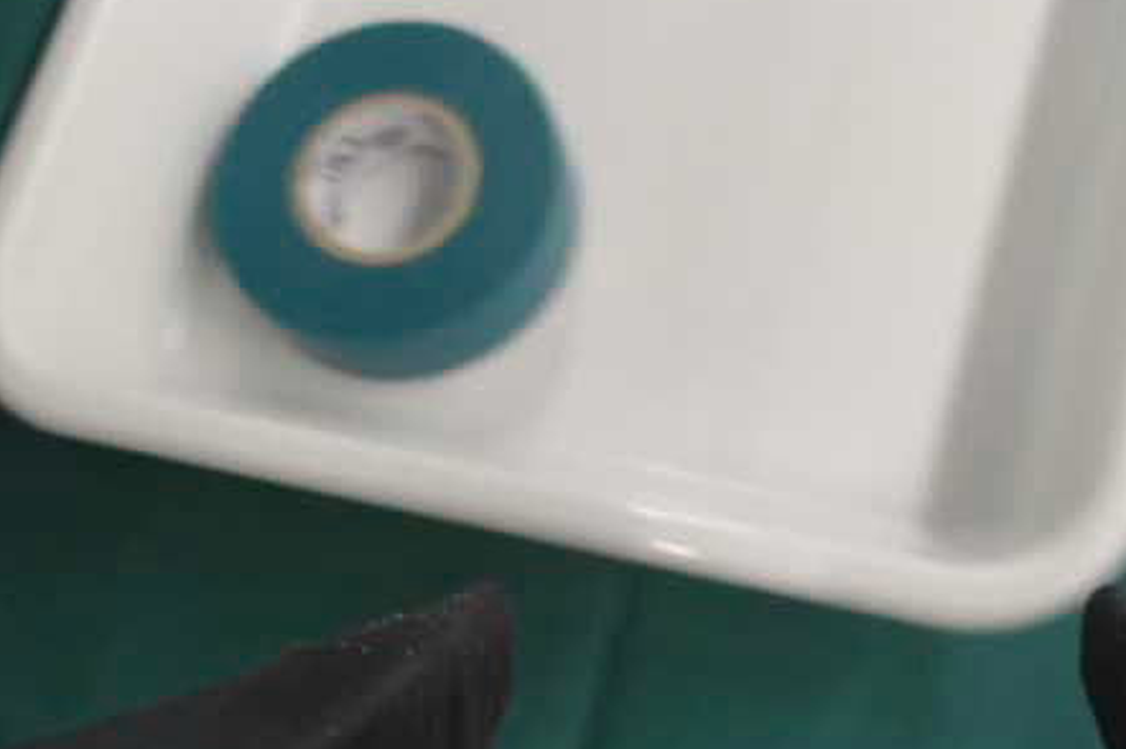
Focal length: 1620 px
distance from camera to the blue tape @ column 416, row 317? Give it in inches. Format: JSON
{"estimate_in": 12.3}
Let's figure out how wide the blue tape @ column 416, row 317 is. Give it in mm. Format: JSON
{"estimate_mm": 68}
